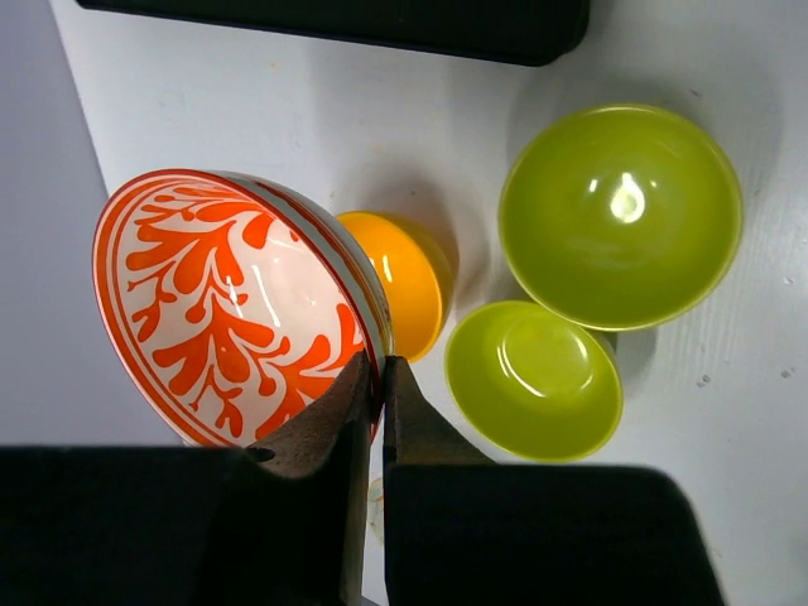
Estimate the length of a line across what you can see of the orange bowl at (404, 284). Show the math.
True span ≈ 8.7 cm
Opposite edges: (382, 213), (436, 339)
Span in pixels = √((436 - 382)² + (339 - 213)²) = 137 px
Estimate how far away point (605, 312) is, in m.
0.262
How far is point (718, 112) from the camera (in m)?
0.244
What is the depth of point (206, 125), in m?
0.441
